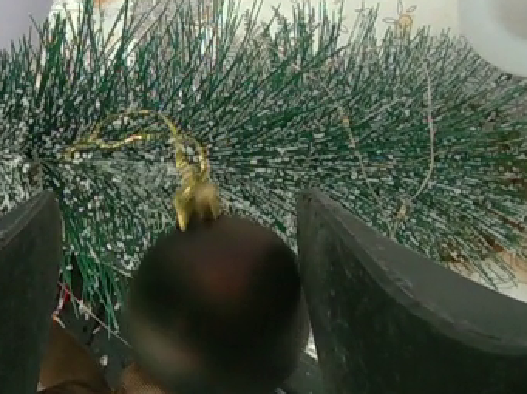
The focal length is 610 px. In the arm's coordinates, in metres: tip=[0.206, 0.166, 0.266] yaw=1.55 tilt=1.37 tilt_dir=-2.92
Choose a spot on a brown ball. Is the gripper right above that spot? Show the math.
Brown ball: at (218, 311)
Going straight down, the gripper lands at: (175, 207)
Error right in the picture ≈ 0.015 m
Error up in the picture ≈ -0.026 m
Picture right, in the arm's axes = (cos(yaw), sin(yaw)) = (cos(1.55), sin(1.55)) = (0.021, 1.000)
Picture up, in the arm's axes = (-sin(yaw), cos(yaw)) = (-1.000, 0.021)
Move = error right × picture right + error up × picture up = 0.015 × (0.021, 1.000) + (-0.026) × (-1.000, 0.021) = (0.026, 0.014) m
Goal = tip + move = (0.206, 0.166) + (0.026, 0.014) = (0.232, 0.180) m
Distance to move = √(0.026² + 0.014²) = 0.030 m
Lined up (within 0.02 m)? 0.030 ≥ 0.02, so no
